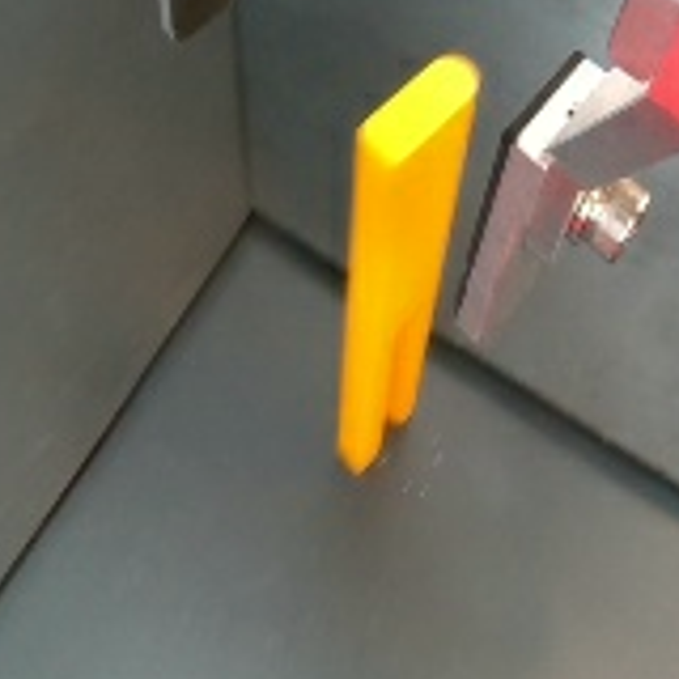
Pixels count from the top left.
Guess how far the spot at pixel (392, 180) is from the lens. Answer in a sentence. That's 183 mm.
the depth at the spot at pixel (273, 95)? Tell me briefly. Maybe 345 mm.
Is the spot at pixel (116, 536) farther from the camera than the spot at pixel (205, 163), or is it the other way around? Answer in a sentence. The spot at pixel (205, 163) is the more distant one.
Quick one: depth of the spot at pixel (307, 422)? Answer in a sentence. That's 316 mm.
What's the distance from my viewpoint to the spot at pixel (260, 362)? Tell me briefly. 327 mm from the camera.
